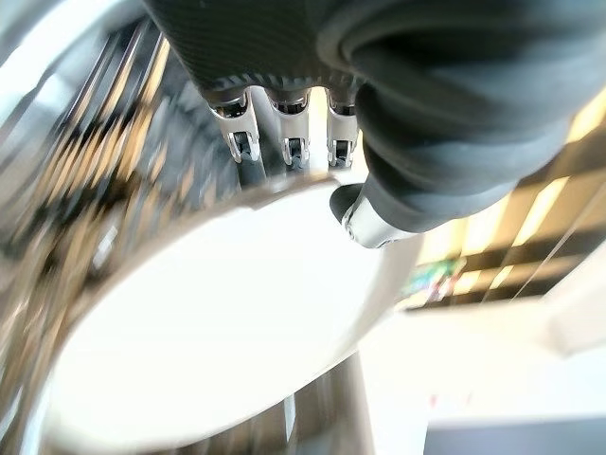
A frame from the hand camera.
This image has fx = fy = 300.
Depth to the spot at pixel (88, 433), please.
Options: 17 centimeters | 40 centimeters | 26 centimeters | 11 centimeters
17 centimeters
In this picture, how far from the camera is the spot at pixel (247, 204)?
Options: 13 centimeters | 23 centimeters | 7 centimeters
13 centimeters
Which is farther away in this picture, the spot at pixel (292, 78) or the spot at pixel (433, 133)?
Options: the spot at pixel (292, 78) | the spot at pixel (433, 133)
the spot at pixel (292, 78)
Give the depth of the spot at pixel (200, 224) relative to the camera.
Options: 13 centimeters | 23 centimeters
13 centimeters
